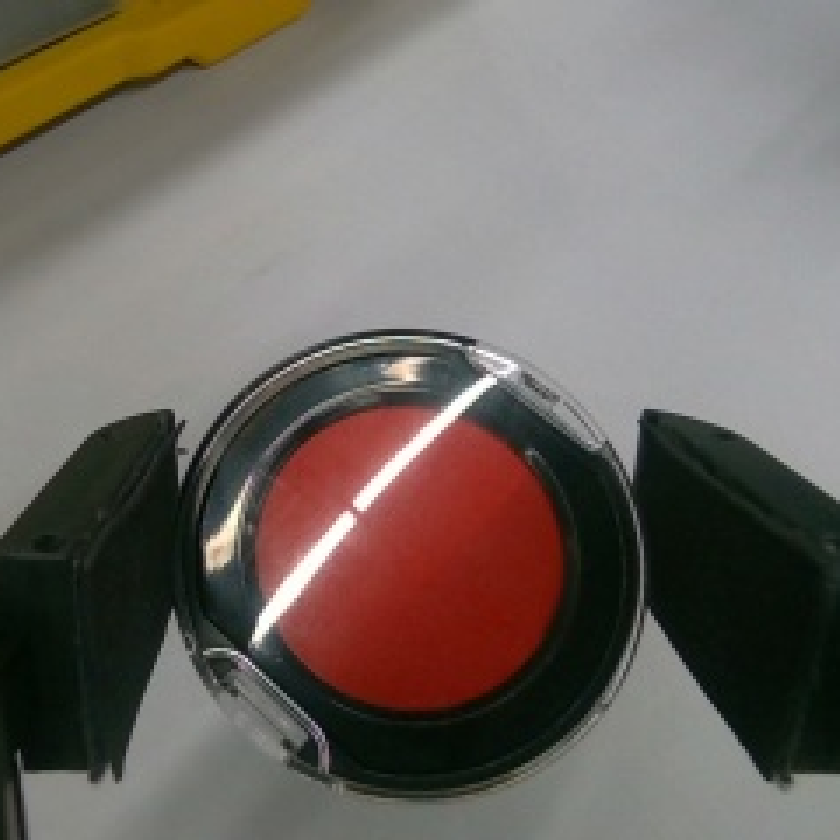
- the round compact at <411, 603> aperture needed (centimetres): 5.0
